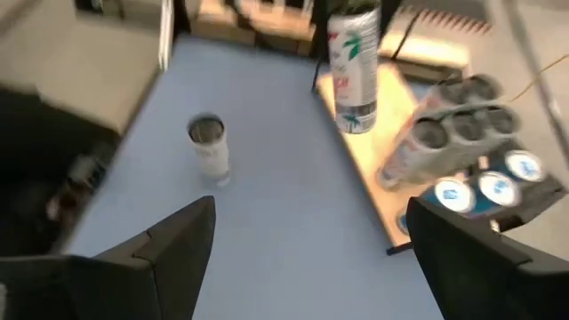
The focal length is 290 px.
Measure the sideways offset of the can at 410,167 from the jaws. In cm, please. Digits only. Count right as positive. 17.6
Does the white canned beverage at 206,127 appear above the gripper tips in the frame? yes
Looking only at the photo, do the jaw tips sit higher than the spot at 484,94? no
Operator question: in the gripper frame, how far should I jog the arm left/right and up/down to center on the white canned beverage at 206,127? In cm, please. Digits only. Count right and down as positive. (-13.4, 4.8)
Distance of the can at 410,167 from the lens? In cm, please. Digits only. 44.6
